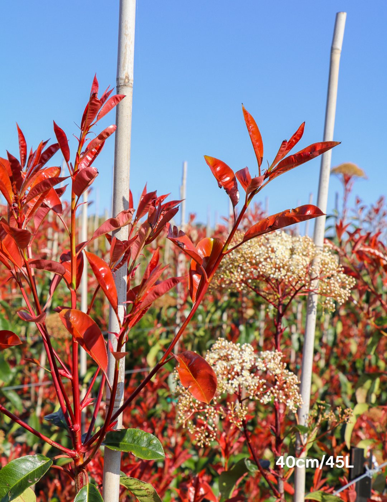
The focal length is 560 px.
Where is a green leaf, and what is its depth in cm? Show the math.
Location: (135, 443)
Opposite edges: (106, 435), (163, 450)
Apparent span = sqrt((163 - 106)^2 + (450 - 435)^2) = 59 px
Physical span ≈ 5.0 cm
Depth = focal length * physical span / apparent span = 560 * 5.0 / 59 = 47.5 cm
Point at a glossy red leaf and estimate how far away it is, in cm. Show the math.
Location: (283, 221)
Opposite edges: (244, 235), (318, 208)
Apparent span = sqrt((318 - 244)^2 + (235 - 208)^2) = 79 px
Physical span ≈ 6.3 cm
Depth = focal length * physical span / apparent span = 560 * 6.3 / 79 = 44.7 cm
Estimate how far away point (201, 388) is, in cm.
43.3
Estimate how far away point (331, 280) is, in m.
0.66
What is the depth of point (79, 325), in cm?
42.9
